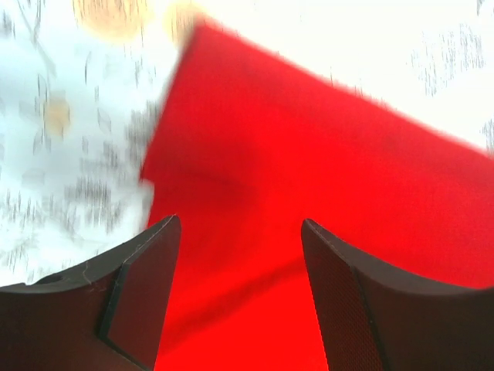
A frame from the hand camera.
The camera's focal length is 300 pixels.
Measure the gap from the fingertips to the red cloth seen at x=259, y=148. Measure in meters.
It's 0.064 m.
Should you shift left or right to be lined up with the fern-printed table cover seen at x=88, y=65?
From what I can see, left.
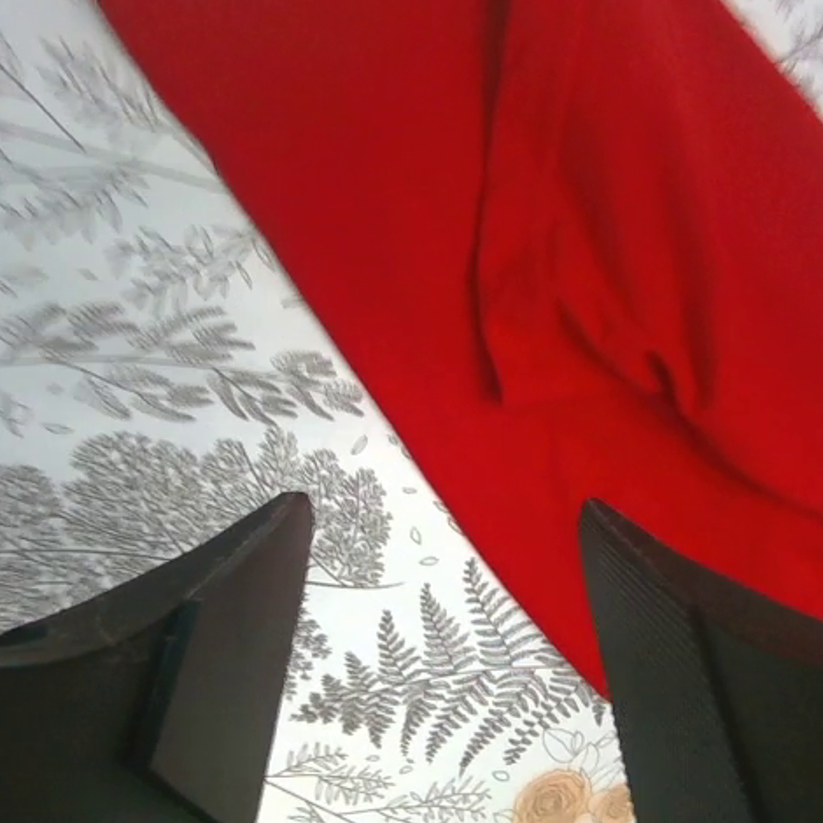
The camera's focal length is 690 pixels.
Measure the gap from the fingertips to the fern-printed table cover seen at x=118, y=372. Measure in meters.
It's 0.115 m.
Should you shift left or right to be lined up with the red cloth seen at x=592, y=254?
From what I can see, right.
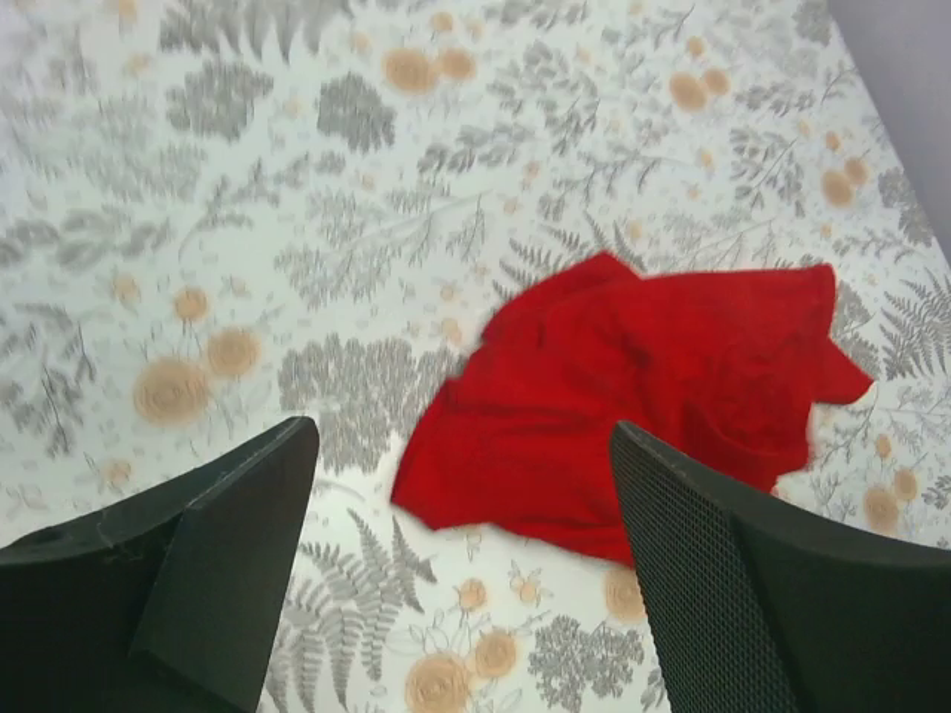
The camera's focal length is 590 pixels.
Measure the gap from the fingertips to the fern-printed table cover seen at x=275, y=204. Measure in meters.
It's 0.290 m.
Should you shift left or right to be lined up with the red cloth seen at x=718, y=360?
From what I can see, right.
